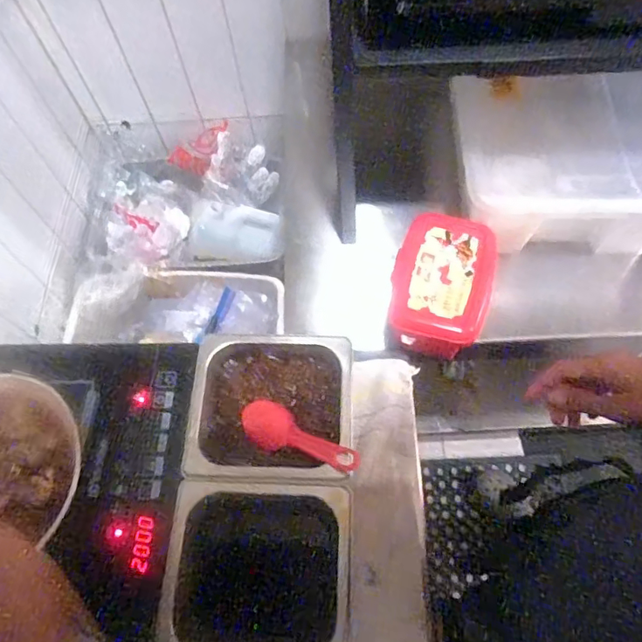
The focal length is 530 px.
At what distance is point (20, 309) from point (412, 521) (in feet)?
2.268

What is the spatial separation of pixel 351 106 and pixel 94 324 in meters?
0.650

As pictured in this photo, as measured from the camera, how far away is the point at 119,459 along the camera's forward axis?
561 mm

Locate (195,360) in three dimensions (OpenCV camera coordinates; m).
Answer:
(-0.145, 0.044, 0.610)

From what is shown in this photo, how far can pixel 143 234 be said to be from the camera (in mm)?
1031

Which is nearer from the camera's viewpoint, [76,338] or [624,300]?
[624,300]

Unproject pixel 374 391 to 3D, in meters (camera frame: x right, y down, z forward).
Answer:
(0.064, 0.084, 0.637)

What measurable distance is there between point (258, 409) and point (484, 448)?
0.939 meters

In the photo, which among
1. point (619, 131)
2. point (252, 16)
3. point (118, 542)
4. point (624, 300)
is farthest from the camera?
point (252, 16)

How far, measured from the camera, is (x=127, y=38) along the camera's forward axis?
943 millimetres

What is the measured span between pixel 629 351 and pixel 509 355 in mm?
142

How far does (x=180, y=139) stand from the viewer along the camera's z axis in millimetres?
1101

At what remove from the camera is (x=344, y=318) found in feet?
2.337

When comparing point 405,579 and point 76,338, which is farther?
point 76,338

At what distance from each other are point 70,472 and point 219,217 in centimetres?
63.1

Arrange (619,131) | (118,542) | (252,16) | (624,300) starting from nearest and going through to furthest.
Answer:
(118,542) → (619,131) → (624,300) → (252,16)

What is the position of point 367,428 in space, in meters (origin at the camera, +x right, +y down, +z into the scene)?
(0.054, 0.124, 0.622)

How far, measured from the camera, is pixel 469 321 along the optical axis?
1.913 ft

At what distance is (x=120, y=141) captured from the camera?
3.652ft

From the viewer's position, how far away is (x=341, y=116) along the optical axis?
22.13 inches

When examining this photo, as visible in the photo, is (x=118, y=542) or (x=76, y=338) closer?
(x=118, y=542)

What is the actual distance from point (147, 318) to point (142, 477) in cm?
55.8

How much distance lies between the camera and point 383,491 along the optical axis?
607 millimetres
